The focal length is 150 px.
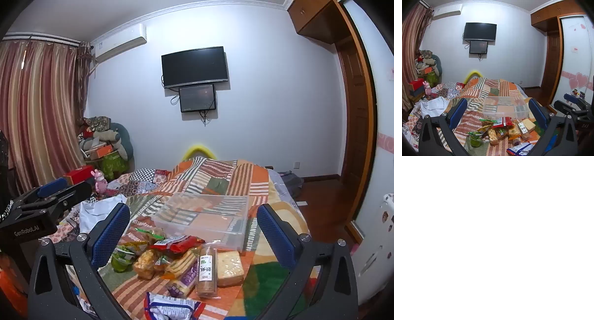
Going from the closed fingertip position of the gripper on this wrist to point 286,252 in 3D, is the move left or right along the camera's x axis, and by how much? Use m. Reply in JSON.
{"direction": "right", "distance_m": 0.055}

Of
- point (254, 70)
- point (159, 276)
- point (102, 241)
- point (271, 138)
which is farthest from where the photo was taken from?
point (271, 138)

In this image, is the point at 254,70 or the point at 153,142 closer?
the point at 254,70

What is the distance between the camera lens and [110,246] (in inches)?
3.11

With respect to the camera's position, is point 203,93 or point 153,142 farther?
point 153,142

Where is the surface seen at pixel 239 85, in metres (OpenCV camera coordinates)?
(0.519, -0.863, 1.476)

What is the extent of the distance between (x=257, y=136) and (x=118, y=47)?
7.093 feet

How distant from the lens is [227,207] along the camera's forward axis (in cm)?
47.6

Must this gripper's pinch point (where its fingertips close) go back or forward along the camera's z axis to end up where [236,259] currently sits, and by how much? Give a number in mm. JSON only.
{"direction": "forward", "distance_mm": 143}

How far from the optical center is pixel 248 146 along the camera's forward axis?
66.22 inches

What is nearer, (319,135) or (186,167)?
(186,167)

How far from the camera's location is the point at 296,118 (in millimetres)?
1448

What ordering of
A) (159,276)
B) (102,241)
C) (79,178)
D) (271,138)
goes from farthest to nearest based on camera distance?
(271,138) > (79,178) > (159,276) > (102,241)

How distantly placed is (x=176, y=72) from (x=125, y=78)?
752mm

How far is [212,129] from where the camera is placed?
1.70 meters

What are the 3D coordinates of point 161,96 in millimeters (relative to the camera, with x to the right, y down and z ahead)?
(-364, -799, 1669)

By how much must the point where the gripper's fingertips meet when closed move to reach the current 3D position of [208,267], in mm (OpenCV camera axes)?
(31, 168, 119)

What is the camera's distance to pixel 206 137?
1.74 metres

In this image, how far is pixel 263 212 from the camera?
104 mm

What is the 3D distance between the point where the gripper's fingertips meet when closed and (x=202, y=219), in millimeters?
374

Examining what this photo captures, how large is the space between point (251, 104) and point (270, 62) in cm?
60.4

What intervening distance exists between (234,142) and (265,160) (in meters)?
0.44

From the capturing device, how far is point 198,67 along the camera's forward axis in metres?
1.43

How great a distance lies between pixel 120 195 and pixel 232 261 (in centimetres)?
92.0

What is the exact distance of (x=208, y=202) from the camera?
0.49 meters

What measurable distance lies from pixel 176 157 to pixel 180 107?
2.010ft

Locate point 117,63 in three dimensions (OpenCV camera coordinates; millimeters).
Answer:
(-1042, -1401, 1598)
